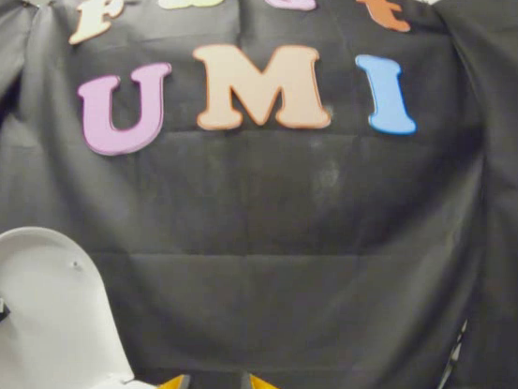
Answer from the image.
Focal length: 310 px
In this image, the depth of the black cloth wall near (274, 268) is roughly 775 mm.
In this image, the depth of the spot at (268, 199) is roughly 788 mm.
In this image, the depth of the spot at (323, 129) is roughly 798 mm.
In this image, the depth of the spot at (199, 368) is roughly 733 mm.
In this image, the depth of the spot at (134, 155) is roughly 803 mm.
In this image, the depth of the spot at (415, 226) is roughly 787 mm.
